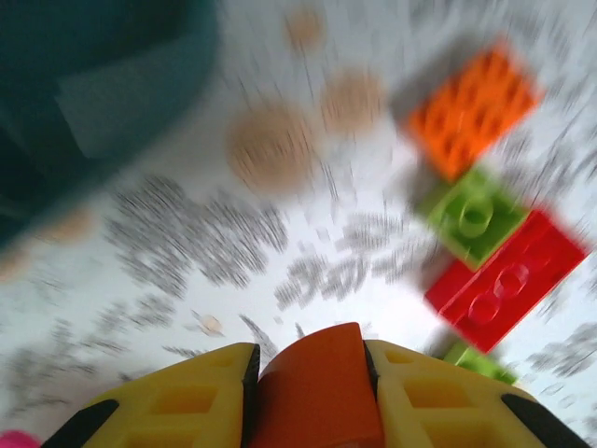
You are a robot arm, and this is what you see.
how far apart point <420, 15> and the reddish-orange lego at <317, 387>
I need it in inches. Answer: 6.2in
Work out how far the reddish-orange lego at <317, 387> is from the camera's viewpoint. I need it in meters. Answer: 0.074m
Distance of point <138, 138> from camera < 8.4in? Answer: yes
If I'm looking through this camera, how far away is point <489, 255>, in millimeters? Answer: 152mm
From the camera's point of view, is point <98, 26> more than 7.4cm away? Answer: yes
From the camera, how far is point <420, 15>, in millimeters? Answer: 157mm
